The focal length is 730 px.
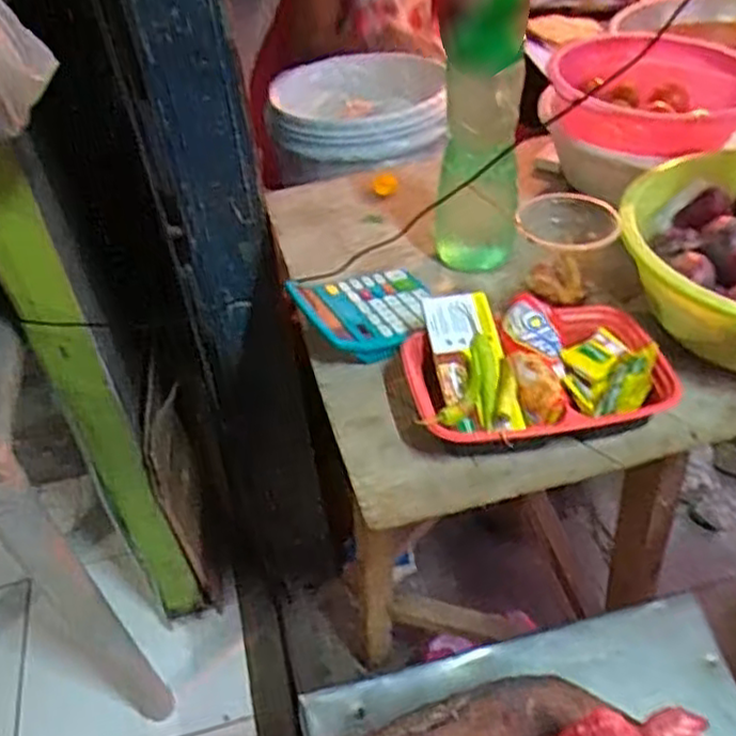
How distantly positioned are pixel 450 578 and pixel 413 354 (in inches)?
39.71

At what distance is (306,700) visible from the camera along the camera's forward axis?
610 mm

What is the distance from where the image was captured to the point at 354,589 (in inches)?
59.61

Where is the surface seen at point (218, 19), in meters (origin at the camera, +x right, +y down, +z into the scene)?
(-0.166, -0.388, 0.812)

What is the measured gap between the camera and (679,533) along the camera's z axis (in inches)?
58.87

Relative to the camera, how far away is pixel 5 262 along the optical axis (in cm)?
81.2

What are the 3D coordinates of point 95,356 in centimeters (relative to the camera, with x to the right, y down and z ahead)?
(-33.7, -1.5, 91.1)

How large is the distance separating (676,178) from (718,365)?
8.15 inches

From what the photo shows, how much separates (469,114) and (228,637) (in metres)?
1.056

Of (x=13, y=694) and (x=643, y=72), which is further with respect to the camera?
(x=13, y=694)

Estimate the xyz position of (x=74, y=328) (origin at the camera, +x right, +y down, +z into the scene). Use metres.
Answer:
(-0.346, -0.047, 0.869)

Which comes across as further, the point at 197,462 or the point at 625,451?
the point at 197,462

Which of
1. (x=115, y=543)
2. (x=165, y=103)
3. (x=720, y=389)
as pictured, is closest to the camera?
(x=720, y=389)

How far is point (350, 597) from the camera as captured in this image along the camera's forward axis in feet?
4.908

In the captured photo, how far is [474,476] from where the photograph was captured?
57.9 centimetres

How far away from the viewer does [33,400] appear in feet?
4.517

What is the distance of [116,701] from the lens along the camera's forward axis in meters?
1.256

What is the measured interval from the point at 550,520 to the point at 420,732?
44.52 inches

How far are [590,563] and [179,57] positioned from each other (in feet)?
4.230

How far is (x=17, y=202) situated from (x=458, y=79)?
1.486 feet

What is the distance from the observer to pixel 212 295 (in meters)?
1.015

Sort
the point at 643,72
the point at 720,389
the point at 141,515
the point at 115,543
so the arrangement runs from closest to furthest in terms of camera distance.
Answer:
the point at 720,389 < the point at 643,72 < the point at 141,515 < the point at 115,543

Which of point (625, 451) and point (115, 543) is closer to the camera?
point (625, 451)
